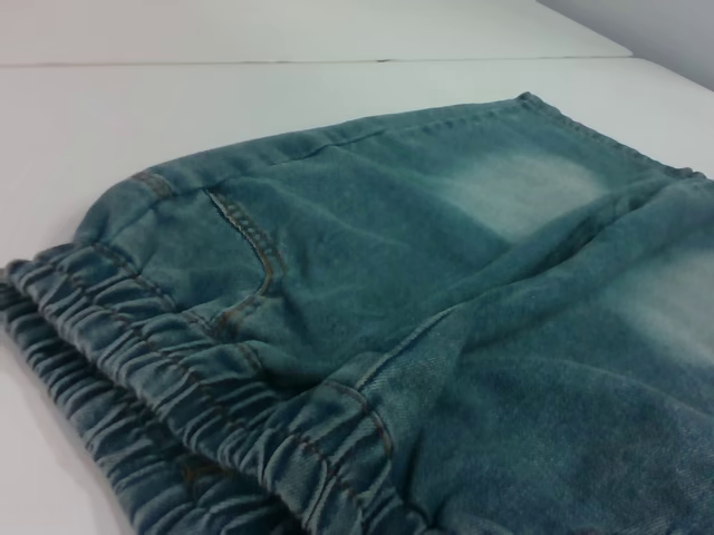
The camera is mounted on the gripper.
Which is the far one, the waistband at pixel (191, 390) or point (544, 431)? point (544, 431)
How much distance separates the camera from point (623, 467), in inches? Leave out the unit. 10.3
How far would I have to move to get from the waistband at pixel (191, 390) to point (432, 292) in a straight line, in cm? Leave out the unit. 13.9
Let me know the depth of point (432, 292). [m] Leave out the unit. 0.329
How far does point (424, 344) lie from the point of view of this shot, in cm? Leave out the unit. 27.6
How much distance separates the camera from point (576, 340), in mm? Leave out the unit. 323
